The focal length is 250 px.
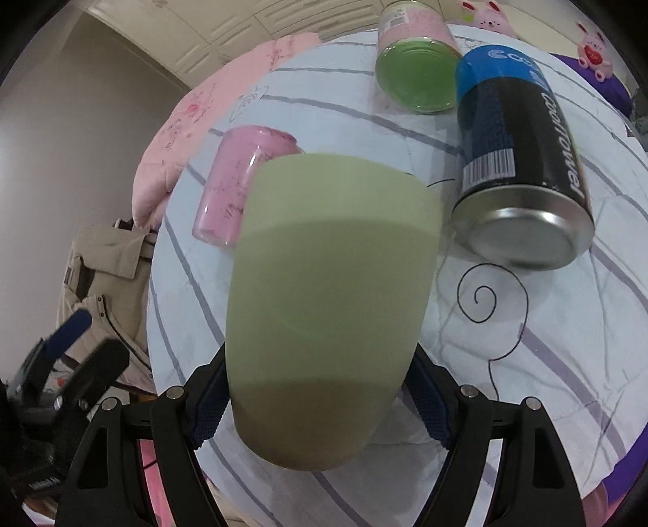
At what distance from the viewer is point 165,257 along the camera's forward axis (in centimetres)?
23.7

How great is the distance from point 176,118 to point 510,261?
4.380 ft

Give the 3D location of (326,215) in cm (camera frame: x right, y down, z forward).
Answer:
(0.2, -1.6, 6.3)

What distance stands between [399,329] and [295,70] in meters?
0.34

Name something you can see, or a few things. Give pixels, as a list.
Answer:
- clear glossy plastic tube (239, 190)
- canister (522, 161)

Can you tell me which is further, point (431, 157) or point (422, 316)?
point (431, 157)

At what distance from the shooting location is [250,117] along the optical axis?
243mm

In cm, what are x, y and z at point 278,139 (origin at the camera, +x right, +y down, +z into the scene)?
(-2.1, -7.2, 11.4)

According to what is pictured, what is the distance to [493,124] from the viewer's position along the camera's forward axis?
0.06m

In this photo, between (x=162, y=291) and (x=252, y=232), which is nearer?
(x=252, y=232)

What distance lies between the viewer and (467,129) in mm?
79

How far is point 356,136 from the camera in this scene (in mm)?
161

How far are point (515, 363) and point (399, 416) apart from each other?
0.199ft

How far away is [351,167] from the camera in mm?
62

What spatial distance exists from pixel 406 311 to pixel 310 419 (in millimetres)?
46

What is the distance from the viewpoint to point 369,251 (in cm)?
6.4

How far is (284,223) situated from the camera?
6.7 cm

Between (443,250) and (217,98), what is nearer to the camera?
(443,250)
